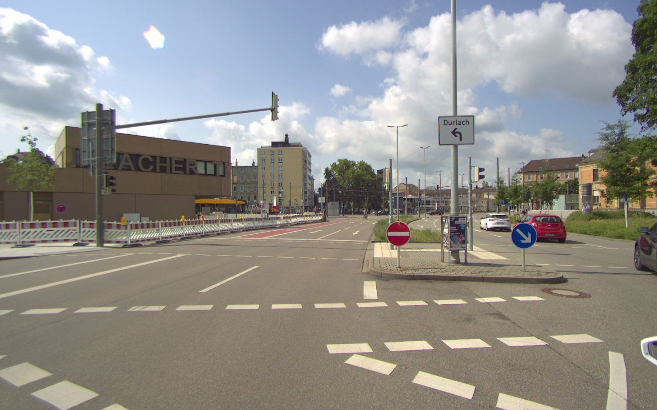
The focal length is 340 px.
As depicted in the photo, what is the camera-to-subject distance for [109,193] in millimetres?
26337

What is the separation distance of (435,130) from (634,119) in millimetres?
24066

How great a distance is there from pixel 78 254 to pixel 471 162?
14.1 meters

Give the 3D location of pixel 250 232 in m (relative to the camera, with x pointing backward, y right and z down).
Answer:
(-20.87, -4.97, 1.52)

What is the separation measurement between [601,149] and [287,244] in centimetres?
2023

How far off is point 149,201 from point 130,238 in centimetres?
1410

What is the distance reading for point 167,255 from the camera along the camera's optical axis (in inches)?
416

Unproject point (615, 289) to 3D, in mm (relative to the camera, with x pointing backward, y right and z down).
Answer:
(-6438, 5434, 1512)

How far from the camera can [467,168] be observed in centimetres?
1304

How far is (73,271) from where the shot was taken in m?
7.64

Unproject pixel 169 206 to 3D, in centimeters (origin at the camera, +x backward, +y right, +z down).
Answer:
(-2942, -1409, -8)

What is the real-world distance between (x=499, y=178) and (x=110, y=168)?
51.7 metres

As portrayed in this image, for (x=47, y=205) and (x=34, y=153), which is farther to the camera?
(x=47, y=205)

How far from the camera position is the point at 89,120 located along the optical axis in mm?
15620

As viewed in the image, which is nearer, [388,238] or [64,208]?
[388,238]

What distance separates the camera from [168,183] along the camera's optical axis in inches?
1155

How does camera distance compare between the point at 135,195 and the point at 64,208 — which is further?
the point at 135,195

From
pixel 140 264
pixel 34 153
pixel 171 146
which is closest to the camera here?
pixel 140 264

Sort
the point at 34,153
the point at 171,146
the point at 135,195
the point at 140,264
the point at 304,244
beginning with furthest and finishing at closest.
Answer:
the point at 171,146, the point at 135,195, the point at 34,153, the point at 304,244, the point at 140,264

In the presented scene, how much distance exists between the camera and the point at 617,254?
11934mm

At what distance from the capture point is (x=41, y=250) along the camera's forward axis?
1270 centimetres

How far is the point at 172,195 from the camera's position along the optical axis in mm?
29614

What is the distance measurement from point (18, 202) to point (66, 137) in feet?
17.2
